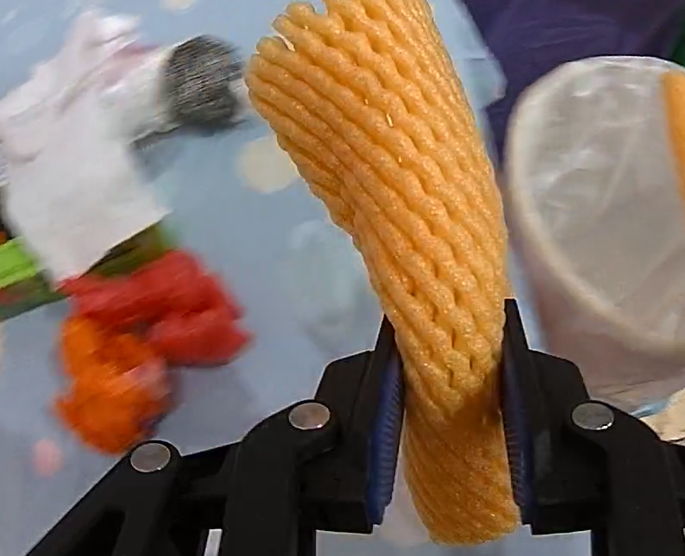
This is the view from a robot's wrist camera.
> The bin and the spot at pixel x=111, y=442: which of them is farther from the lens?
the bin
